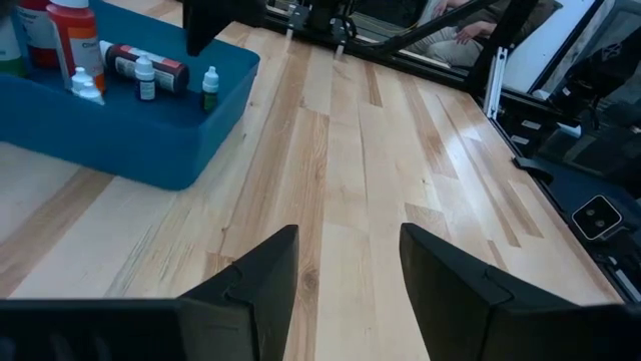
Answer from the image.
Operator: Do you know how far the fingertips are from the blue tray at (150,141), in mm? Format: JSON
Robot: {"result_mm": 189}
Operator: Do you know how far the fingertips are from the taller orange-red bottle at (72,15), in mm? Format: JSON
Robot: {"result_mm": 323}
